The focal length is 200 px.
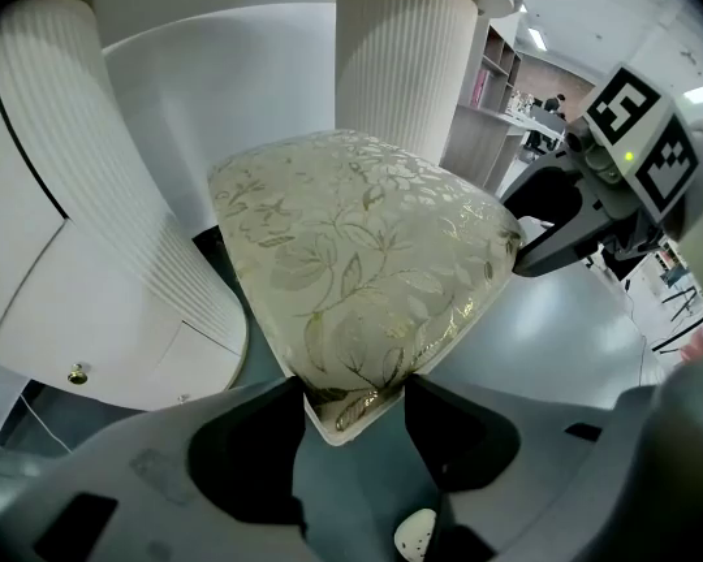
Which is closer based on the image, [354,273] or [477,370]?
[354,273]

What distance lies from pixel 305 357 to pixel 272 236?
0.07 metres

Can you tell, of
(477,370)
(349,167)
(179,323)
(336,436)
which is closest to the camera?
(336,436)

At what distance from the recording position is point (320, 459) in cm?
30.4

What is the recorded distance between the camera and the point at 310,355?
0.08m

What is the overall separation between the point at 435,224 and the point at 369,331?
84mm

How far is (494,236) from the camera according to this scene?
12.2 cm

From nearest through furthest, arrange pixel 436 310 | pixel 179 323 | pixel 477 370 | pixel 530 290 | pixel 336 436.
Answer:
pixel 336 436
pixel 436 310
pixel 179 323
pixel 477 370
pixel 530 290

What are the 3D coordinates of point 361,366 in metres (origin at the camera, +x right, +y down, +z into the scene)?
(0.004, 0.036, 0.079)

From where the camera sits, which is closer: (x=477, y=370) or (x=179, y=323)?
(x=179, y=323)

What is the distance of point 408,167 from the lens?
154 mm

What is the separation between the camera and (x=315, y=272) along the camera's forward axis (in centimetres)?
10.0

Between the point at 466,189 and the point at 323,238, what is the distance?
131mm

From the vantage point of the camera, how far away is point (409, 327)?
8.8 cm

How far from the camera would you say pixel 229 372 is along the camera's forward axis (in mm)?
392

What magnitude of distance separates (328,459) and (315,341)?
1.290ft

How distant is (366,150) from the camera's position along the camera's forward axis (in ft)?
0.54

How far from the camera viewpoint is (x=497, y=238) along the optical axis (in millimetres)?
121

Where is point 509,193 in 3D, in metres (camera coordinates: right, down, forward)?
(0.170, -0.094, 0.167)

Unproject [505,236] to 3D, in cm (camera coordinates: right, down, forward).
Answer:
(11.5, -3.4, 12.4)

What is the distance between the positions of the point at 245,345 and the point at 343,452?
1.141ft

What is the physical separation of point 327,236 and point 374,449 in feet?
1.35

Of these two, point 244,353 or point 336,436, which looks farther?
point 244,353
